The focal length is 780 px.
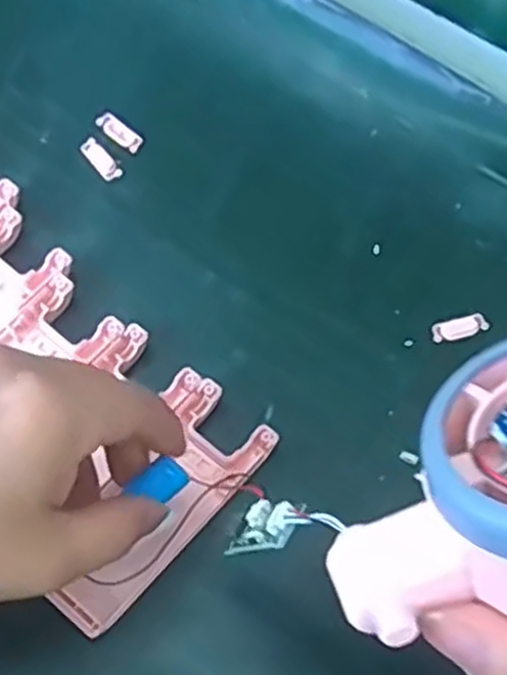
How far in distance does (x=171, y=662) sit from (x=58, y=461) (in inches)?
4.32

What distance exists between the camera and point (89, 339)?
32.4cm

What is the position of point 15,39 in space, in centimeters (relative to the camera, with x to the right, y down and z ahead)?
(-11.5, -13.9, 40.5)

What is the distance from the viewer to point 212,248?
0.36 metres

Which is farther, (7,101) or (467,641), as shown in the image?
(7,101)

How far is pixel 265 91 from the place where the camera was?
392mm

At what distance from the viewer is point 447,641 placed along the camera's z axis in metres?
0.17

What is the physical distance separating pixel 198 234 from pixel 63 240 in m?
0.06

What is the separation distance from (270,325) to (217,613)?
127 mm

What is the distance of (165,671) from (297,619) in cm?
5.3

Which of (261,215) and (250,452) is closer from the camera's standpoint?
(250,452)

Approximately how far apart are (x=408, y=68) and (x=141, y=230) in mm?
143

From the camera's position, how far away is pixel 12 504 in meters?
0.20

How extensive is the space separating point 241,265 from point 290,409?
0.239 ft

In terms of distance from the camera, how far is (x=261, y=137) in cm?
38.5

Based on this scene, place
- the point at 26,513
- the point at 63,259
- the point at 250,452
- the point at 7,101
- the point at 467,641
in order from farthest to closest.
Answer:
the point at 7,101 > the point at 63,259 > the point at 250,452 > the point at 26,513 > the point at 467,641

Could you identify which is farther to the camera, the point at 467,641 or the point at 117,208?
the point at 117,208

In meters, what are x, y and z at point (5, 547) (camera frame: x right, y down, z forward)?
(-0.067, 0.056, 0.203)

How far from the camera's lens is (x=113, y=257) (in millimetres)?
352

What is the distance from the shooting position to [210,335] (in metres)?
0.34

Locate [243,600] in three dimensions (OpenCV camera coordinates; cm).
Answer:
(-0.3, 9.9, 28.4)

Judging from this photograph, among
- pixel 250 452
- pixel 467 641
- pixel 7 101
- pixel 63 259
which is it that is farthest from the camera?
pixel 7 101

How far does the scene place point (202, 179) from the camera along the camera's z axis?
0.38 meters
